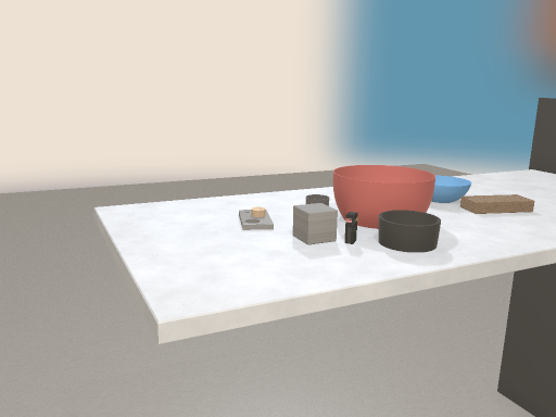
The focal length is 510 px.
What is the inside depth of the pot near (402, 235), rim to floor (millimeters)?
41
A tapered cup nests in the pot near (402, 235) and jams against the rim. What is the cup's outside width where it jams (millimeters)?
98
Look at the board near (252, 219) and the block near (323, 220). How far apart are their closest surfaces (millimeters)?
53
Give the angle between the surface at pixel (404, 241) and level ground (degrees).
86
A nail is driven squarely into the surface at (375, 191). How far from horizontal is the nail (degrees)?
2
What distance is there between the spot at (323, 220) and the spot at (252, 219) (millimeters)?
170
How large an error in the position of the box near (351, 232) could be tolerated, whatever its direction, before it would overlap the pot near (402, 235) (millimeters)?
36
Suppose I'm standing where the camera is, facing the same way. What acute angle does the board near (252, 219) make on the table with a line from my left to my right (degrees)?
82
